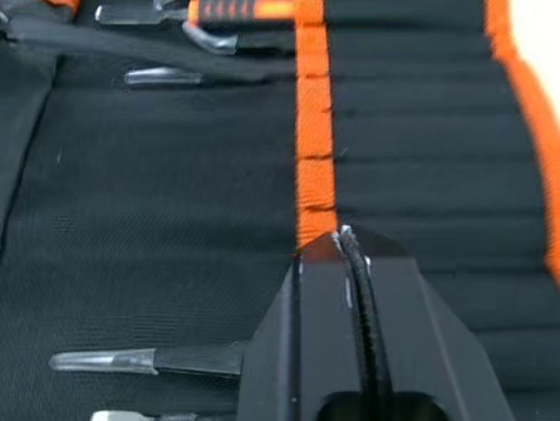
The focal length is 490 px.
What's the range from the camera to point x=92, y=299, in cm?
About 13.3 cm.
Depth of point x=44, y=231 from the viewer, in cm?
About 14.3 cm.
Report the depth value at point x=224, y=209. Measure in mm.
About 144 mm.
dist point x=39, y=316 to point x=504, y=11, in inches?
About 7.4 in.
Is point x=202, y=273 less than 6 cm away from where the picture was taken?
No.
